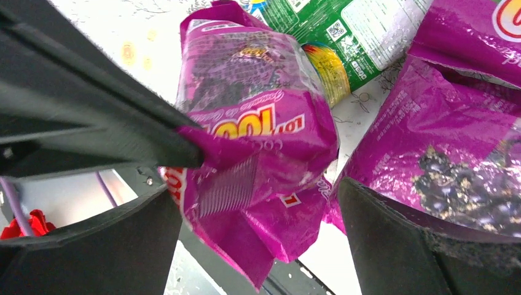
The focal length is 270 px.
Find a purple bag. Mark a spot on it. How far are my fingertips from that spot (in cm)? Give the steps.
Where the fingertips would meet: at (261, 183), depth ~ 14.9 cm
Purple bag: at (250, 95), depth ~ 12.1 cm
Forward = object depth - fingertip depth = 12.1 - 14.9 = -2.8 cm
Right of the fingertips ~ -0.5 cm
Down from the fingertips ~ -4.3 cm
Total distance = sqrt(forward**2 + right**2 + down**2) = sqrt((-2.8)**2 + (-0.5)**2 + (-4.3)**2) = 5.2 cm
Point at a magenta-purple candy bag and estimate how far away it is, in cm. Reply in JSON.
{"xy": [467, 39], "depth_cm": 13.7}
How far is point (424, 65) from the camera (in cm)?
15.1
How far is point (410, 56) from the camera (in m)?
0.168
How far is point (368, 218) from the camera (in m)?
0.107
